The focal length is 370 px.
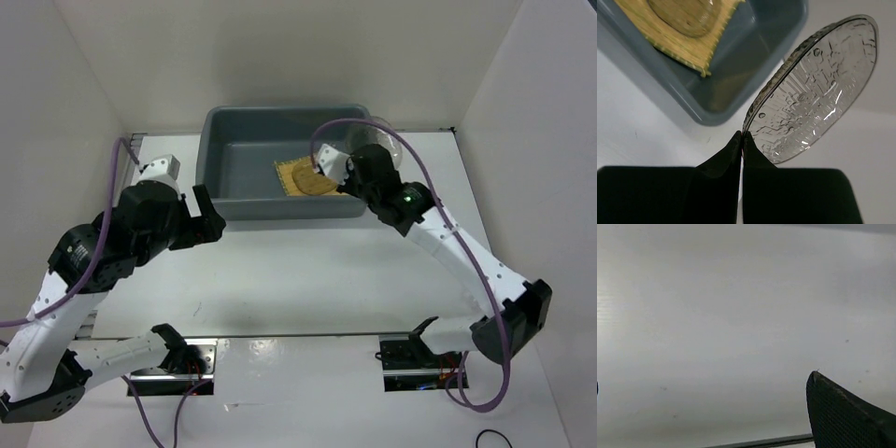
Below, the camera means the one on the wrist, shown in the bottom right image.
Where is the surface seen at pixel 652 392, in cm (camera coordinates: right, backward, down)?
(-11.9, -45.5, 7.1)

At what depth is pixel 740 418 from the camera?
19.73 inches

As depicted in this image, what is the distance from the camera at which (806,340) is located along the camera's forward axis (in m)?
0.543

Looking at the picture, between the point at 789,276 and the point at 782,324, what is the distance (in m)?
0.071

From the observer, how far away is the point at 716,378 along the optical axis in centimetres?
48.8

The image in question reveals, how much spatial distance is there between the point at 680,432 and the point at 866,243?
0.404 meters

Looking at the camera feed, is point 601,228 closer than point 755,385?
Yes

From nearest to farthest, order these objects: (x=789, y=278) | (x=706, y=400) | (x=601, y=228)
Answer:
1. (x=601, y=228)
2. (x=706, y=400)
3. (x=789, y=278)

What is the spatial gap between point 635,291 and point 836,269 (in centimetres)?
30.2

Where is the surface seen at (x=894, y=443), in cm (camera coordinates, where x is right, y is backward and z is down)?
(3.1, -8.0, 2.3)

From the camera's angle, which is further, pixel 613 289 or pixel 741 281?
pixel 741 281

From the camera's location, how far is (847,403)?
0.108 metres

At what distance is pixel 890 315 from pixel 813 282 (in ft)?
0.494

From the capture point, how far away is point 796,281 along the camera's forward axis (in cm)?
53.8

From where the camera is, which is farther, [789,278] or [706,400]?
[789,278]

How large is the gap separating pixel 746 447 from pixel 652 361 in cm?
17.7

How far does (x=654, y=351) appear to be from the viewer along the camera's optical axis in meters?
0.456

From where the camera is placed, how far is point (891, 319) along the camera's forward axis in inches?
23.88

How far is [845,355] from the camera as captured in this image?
0.571m

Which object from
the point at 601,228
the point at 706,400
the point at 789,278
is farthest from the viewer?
the point at 789,278

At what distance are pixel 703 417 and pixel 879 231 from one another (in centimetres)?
40.2

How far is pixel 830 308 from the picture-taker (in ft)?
1.839

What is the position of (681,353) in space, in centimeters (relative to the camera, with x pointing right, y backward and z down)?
(-8.5, -47.0, 2.2)
